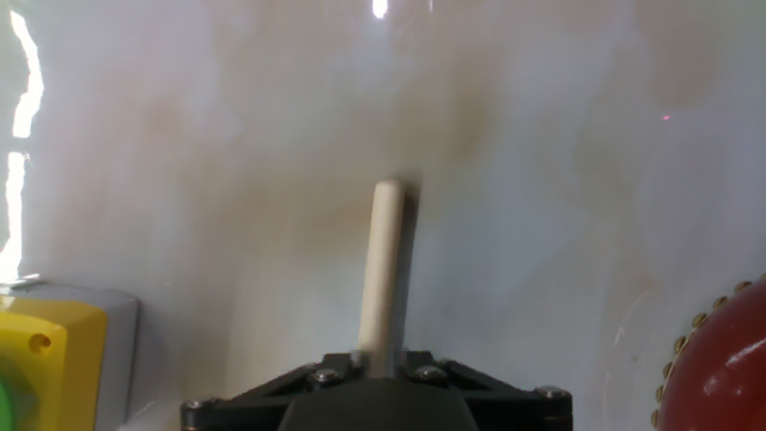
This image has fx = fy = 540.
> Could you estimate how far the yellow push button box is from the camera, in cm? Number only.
21.8
